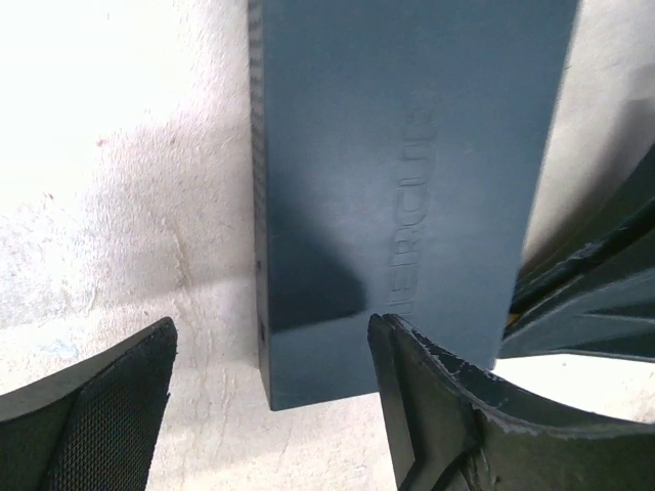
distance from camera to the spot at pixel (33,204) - 13.5 cm
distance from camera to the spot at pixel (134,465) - 9.9 cm
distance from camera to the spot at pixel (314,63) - 12.1 cm
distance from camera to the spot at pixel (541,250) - 21.0 cm
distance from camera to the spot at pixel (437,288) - 16.6 cm
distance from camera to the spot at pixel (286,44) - 11.6 cm
